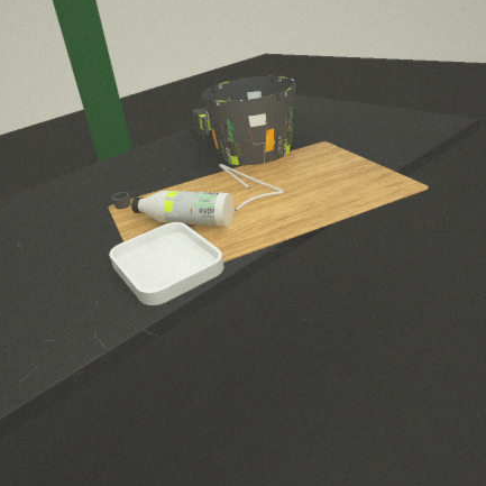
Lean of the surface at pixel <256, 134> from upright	6 degrees
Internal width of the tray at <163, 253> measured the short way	12.7 cm
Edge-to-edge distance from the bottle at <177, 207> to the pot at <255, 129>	21.9 cm
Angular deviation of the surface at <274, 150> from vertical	7 degrees
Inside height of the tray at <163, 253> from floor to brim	1.7 cm
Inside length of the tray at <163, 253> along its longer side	14.7 cm
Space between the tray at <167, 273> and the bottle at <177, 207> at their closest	1.2 cm
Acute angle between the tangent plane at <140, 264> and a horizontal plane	0 degrees
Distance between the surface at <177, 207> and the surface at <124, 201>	16.4 cm
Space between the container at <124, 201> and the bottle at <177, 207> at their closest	5.2 cm
